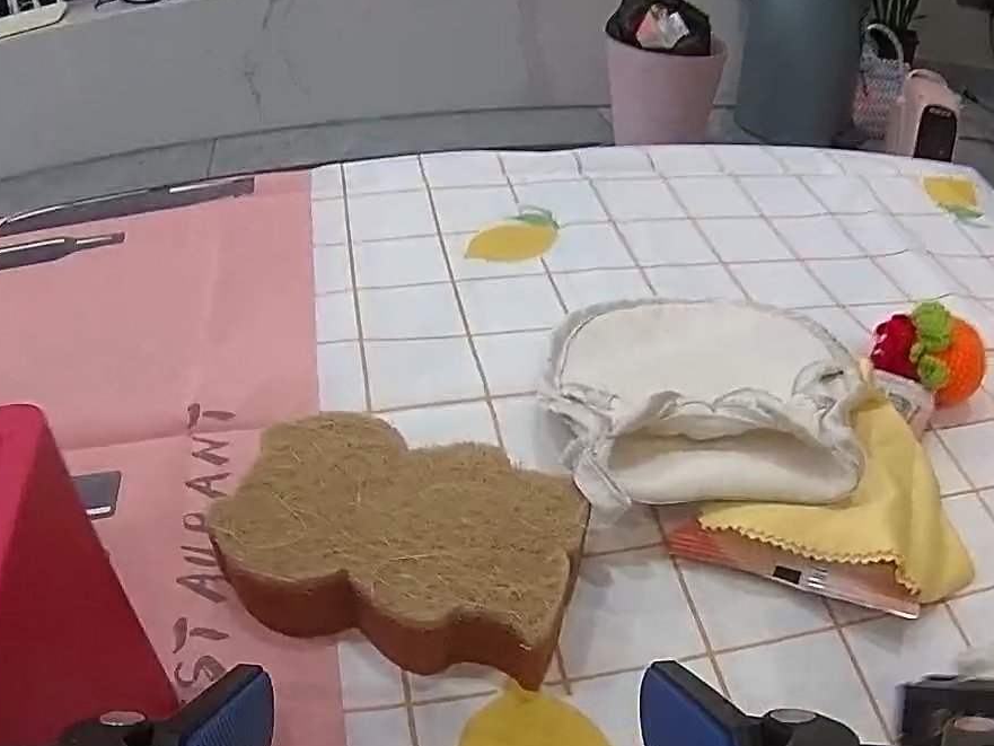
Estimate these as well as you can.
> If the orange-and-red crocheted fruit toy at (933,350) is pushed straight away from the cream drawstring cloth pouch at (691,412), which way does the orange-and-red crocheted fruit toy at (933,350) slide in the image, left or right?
right
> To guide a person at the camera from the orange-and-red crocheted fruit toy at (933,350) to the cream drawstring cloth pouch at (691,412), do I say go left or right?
left
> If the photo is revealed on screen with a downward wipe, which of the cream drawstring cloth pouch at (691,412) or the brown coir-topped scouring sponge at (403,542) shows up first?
the cream drawstring cloth pouch
